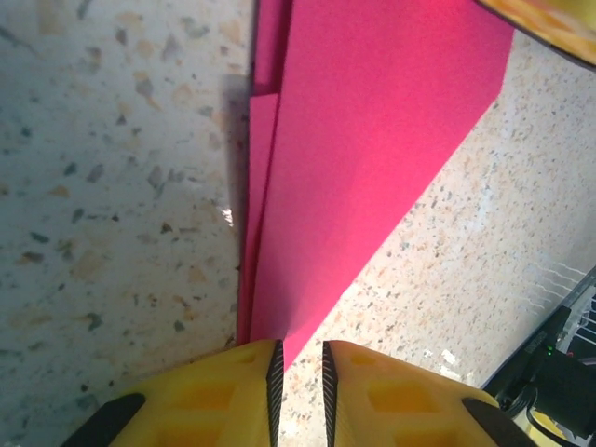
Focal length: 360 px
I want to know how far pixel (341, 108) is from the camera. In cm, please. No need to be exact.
approximately 8 cm
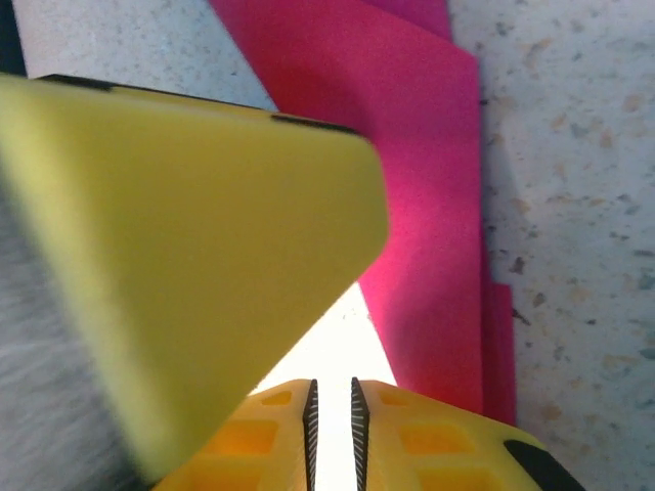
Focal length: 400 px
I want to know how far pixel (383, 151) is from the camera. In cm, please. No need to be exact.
approximately 9 cm
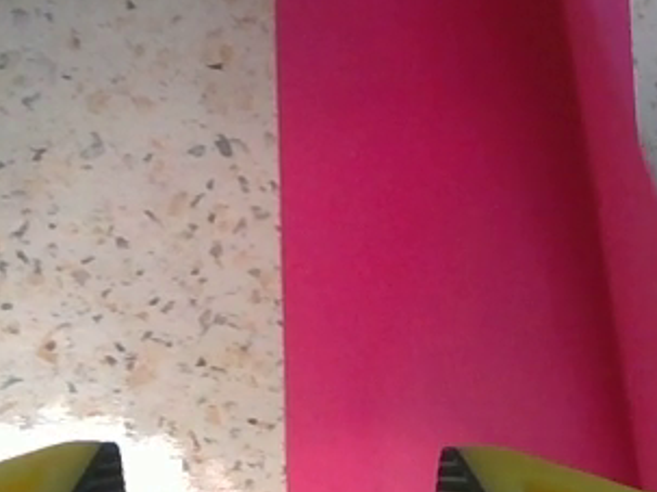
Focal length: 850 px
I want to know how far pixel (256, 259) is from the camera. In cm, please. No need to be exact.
approximately 18 cm
